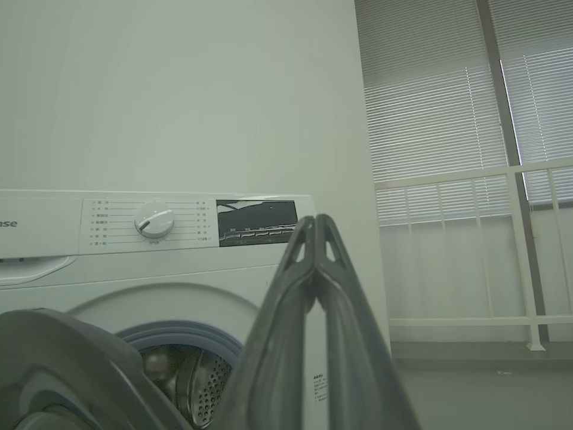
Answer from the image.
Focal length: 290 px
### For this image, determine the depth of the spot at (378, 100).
Approx. 1.89 m.

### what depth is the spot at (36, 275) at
Approx. 0.43 m.

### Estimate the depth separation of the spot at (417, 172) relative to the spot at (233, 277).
Approx. 1.27 m.

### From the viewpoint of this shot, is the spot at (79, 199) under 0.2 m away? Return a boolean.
False

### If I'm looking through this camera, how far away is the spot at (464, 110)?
Approx. 1.67 m.

